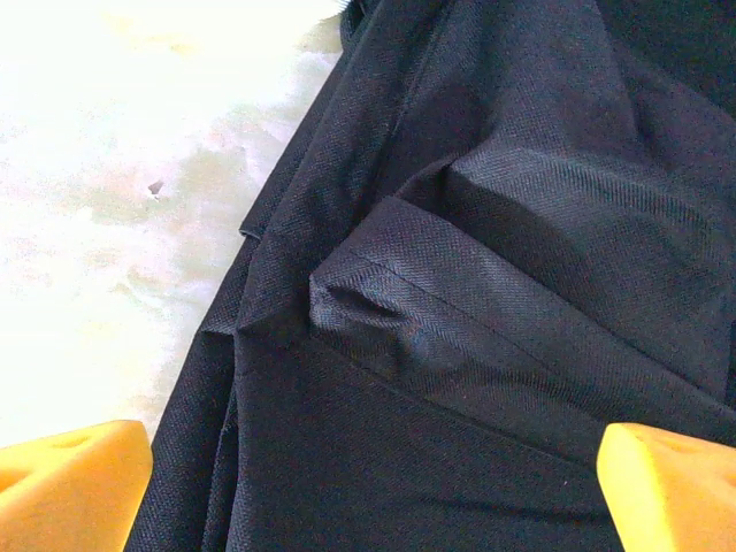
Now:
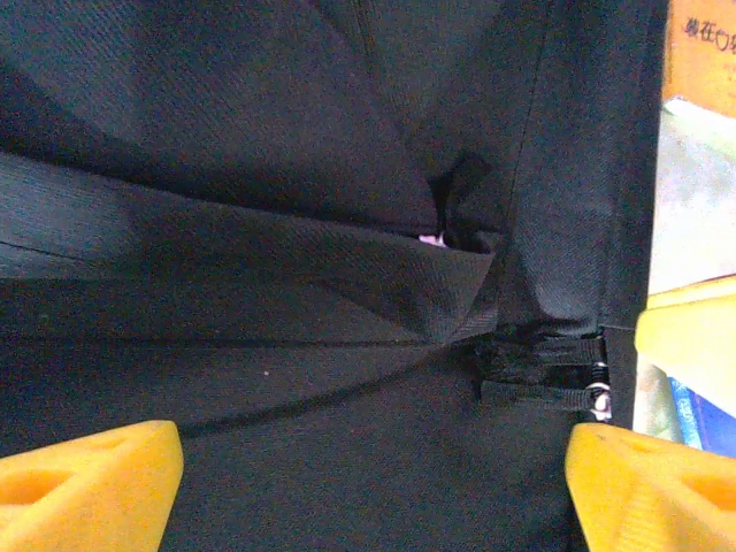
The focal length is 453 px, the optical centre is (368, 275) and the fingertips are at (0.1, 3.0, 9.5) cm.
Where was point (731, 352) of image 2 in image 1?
out of view
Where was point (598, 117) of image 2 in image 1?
out of view
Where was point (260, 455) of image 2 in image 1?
[560, 546]
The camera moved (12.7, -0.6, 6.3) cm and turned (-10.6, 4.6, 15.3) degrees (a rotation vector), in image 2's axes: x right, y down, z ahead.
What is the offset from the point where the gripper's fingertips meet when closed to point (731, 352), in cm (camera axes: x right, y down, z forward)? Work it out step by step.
Same point in image 1: out of view, so can't triangulate
Depth by eye ≈ 12.4 cm
Right of the camera ≈ 10.1 cm
Down from the camera ≈ 2.1 cm
From the fingertips = (right, down, depth) - fingertips = (10.1, 2.1, 12.4) - (0.1, 3.0, 9.5) = (10.0, -0.9, 2.9) cm
Between the fingers? no
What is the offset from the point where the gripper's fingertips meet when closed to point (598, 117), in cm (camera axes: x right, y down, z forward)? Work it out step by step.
Same point in image 1: out of view, so can't triangulate
Depth by eye ≈ 17.7 cm
Right of the camera = (x - centre x) × depth / focal length = (598 - 368) × 17.7 / 453 = 9.0 cm
Down from the camera = (y - centre y) × depth / focal length = (117 - 275) × 17.7 / 453 = -6.2 cm
From the fingertips = (right, down, depth) - fingertips = (9.0, -6.2, 17.7) - (0.1, 3.0, 9.5) = (8.9, -9.2, 8.2) cm
Between the fingers? no
